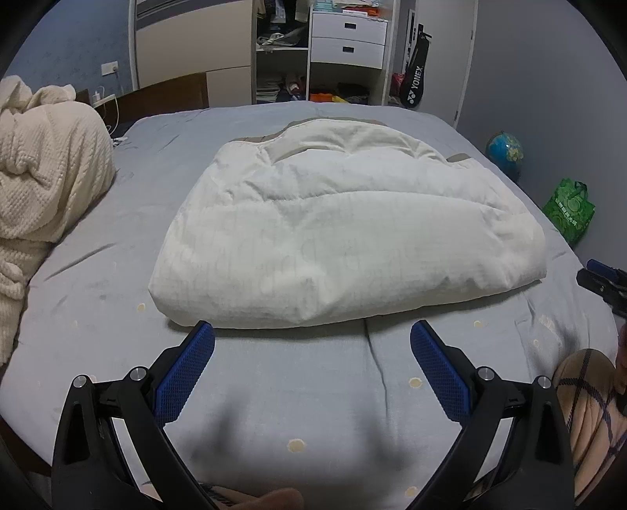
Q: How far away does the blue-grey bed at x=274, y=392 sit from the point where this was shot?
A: Approx. 17.0 centimetres
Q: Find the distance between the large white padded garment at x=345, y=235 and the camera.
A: Approx. 19.7 centimetres
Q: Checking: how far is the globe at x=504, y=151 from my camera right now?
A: Approx. 109.7 centimetres
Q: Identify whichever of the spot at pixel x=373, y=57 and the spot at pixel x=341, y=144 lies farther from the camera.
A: The spot at pixel x=373, y=57
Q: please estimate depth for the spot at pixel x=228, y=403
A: Approx. 15.8 centimetres
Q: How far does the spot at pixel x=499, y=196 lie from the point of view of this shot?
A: Approx. 27.9 centimetres
